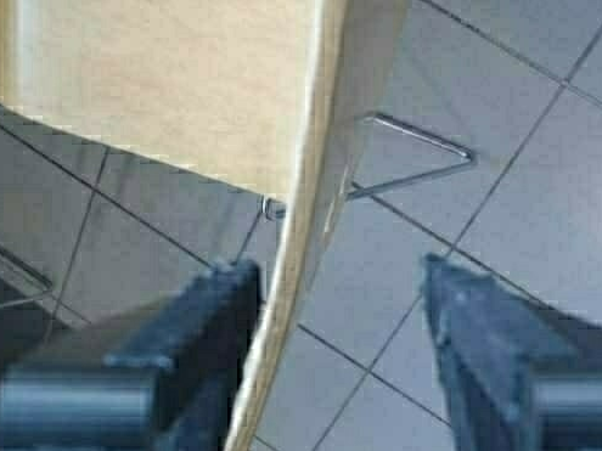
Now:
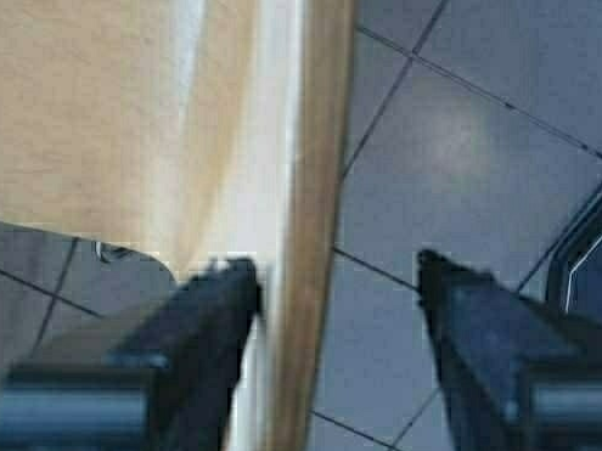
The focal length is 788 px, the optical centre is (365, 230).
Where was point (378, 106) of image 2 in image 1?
[529, 128]
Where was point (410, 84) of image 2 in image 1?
[560, 110]
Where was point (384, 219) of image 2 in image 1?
[526, 236]
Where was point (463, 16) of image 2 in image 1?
out of view
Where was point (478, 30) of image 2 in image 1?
out of view
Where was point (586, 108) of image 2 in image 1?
out of view
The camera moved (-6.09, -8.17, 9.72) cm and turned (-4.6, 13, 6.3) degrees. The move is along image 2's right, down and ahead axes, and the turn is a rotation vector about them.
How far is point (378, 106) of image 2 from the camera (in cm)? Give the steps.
Match in image 1: (529, 128)
Lens distortion: small
With the camera's turn undone = (529, 128) rotated by (4.6, -13, -6.3) degrees = (334, 58)
Disparity in y = 58 - 106 = -48 px
Pixels from centre = 58 - 230 = -172 px
Depth = (focal length * move down - pixels from centre * move ahead) / disparity = (788 * (-8.17) - (-172) * 9.72) / (-48) = (-6437.96 - (-1671.84)) / (-48) = -4766.12 / (-48) = 99.3 cm
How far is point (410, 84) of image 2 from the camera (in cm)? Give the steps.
Match in image 1: (560, 110)
Lens distortion: small
With the camera's turn undone = (560, 110) rotated by (4.6, -13, -6.3) degrees = (362, 38)
Disparity in x = 362 - 410 = -48 px
Pixels from centre = 362 - 365 = -3 px
Depth = (focal length * move right - pixels from centre * move ahead) / disparity = (788 * (-6.09) - (-3) * 9.72) / (-48) = (-4798.92 - (-29.16)) / (-48) = -4769.76 / (-48) = 99.4 cm
